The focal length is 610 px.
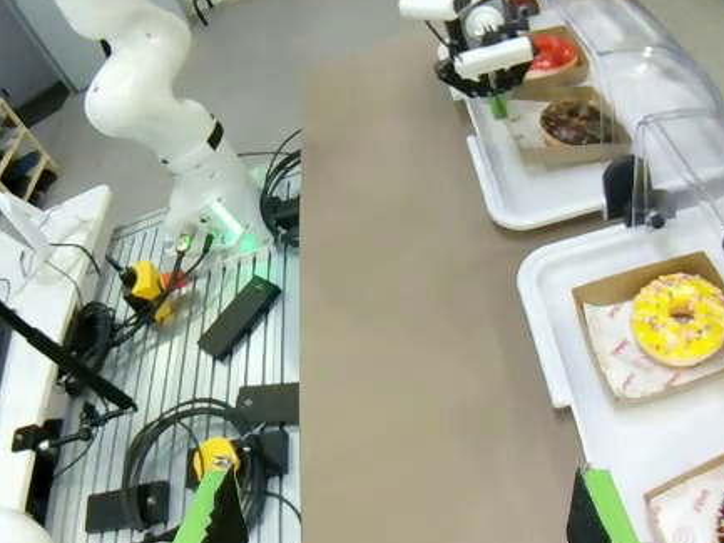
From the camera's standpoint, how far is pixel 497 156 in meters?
0.751

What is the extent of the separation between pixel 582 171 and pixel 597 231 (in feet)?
0.307

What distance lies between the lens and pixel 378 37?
115.08 inches

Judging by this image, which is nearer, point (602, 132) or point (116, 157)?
point (602, 132)

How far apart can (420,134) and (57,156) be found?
3607 millimetres

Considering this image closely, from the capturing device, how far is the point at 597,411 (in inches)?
19.56

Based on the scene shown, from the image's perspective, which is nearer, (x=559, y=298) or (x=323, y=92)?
(x=559, y=298)

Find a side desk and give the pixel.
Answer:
(37, 266)

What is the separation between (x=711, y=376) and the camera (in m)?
0.457

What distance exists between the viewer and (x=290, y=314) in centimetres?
91.9

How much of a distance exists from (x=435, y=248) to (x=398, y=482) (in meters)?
0.279

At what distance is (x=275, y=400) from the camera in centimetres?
80.9

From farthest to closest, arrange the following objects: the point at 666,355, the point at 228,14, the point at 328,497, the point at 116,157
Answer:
the point at 228,14 > the point at 116,157 > the point at 328,497 > the point at 666,355

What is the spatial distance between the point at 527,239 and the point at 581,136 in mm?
157

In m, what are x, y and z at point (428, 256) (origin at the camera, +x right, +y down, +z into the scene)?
(0.076, -0.018, 0.693)

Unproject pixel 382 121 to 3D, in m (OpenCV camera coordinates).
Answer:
(0.030, -0.227, 0.898)

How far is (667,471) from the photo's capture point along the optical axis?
0.440 metres

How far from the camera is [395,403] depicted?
58.8 centimetres
